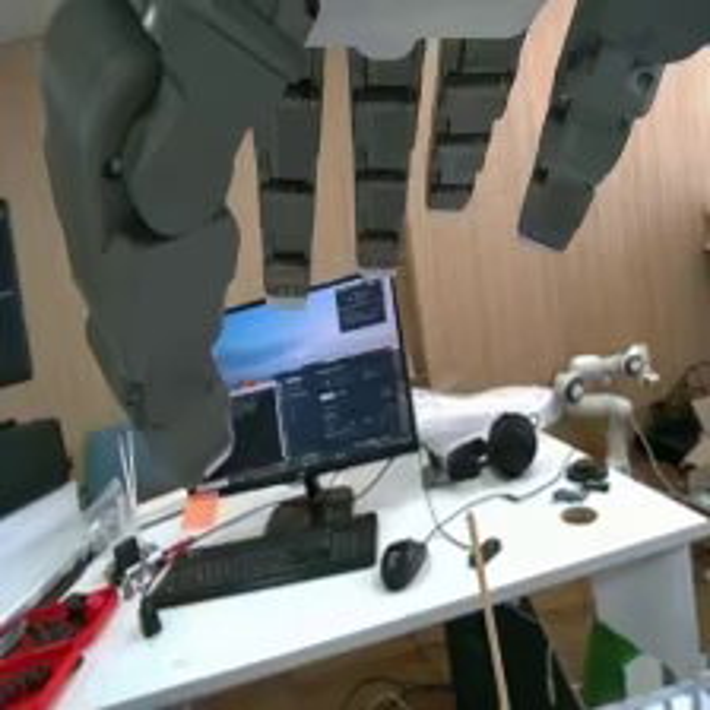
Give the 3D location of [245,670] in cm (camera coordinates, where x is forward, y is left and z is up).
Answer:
(61.8, 16.3, -34.3)

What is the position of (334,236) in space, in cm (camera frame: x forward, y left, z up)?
(252.6, 14.7, 51.4)

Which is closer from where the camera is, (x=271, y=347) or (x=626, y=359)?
(x=271, y=347)

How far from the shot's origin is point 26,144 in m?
2.35

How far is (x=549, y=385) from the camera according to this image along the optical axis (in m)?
2.67

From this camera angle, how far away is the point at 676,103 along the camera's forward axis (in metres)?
2.72

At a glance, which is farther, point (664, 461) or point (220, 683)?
point (664, 461)

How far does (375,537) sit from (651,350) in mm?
2679

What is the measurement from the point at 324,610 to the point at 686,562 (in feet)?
1.86

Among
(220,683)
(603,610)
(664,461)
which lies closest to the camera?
(220,683)

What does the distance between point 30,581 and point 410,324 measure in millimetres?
2064

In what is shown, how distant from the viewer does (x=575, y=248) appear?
267.9 centimetres

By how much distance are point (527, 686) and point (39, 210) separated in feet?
9.21

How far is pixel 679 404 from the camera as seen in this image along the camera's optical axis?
2.70 metres

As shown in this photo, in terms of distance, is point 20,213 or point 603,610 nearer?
point 603,610

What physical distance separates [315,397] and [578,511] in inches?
22.16

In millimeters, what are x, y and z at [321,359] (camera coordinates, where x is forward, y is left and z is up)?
(1010, 88, -11)

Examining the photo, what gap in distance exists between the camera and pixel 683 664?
663mm

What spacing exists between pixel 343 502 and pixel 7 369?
2.695ft

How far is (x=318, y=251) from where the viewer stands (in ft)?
8.28

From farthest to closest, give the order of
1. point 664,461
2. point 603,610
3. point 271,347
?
point 664,461 > point 271,347 > point 603,610

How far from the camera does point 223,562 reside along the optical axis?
872 mm

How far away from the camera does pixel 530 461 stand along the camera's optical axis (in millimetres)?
937
